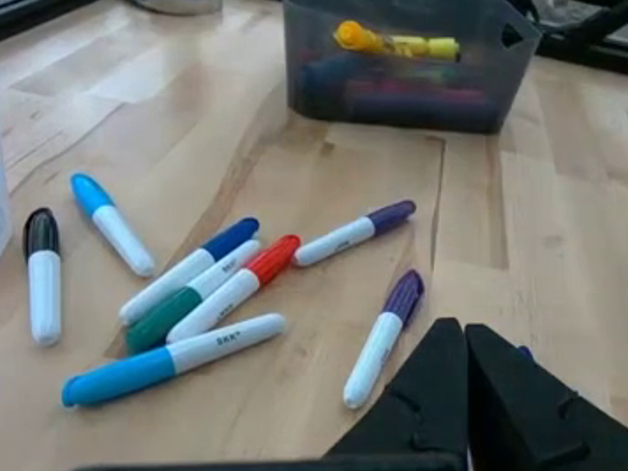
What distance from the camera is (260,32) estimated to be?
0.503 m

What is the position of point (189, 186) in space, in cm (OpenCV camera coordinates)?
(-6.3, -2.6, 31.5)

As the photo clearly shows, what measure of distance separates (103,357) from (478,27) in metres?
0.332

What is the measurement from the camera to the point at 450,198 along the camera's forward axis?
327mm

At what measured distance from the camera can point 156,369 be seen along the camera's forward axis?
0.666 feet

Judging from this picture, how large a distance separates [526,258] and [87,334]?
0.665 feet

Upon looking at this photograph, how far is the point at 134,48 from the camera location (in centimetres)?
45.6

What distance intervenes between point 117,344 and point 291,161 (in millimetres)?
161

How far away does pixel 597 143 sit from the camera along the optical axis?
405mm

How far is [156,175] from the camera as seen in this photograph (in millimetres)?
321

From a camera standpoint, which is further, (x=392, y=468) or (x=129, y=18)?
(x=129, y=18)

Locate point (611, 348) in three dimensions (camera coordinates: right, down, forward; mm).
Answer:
(133, 51, 237)

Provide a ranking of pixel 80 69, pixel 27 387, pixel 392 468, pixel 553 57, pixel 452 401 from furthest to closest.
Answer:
pixel 553 57 > pixel 80 69 > pixel 27 387 > pixel 452 401 > pixel 392 468

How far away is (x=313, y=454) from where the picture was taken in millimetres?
182

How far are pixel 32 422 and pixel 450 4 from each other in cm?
35.2

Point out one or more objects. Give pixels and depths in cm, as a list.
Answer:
- loose markers (201,293): 23.3 cm

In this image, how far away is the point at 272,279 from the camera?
253 millimetres

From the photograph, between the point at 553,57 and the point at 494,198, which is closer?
the point at 494,198
